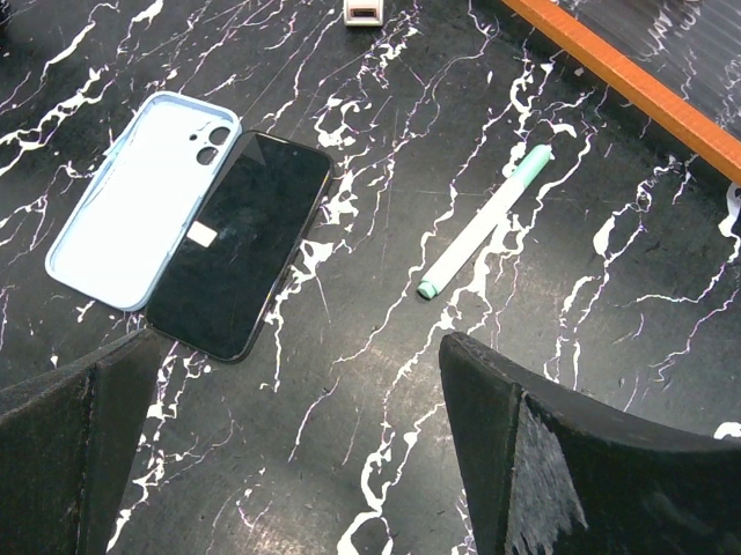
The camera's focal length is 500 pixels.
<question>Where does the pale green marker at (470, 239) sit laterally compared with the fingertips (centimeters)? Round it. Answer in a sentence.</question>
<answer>Lining my fingers up with the pale green marker at (470, 239) takes a sideways move of 10 cm right.</answer>
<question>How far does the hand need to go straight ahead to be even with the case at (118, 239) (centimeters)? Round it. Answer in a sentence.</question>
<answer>The case at (118, 239) lies ahead of the gripper tips, along the gripper axis, by 15 cm.</answer>
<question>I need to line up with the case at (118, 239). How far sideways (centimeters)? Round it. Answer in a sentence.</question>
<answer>The lateral offset of the case at (118, 239) from the gripper fingertips is 12 cm left.</answer>
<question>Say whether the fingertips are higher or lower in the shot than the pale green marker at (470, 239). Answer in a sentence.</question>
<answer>The fingertips are lower in the shot.</answer>
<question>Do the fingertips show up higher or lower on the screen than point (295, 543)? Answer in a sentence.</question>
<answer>In the image, the fingertips appear higher than point (295, 543).</answer>
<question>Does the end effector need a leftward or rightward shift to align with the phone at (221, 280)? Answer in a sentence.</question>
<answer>The phone at (221, 280) lies to the gripper's left.</answer>
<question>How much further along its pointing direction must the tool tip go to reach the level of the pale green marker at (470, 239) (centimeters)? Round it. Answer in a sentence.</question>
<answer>Projected onto the approach axis, the distance from the fingertips to the pale green marker at (470, 239) comes to 13 cm.</answer>
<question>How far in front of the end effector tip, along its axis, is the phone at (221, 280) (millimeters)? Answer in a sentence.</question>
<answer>For the fingertips to be even with the phone at (221, 280), the arm must advance 116 mm.</answer>
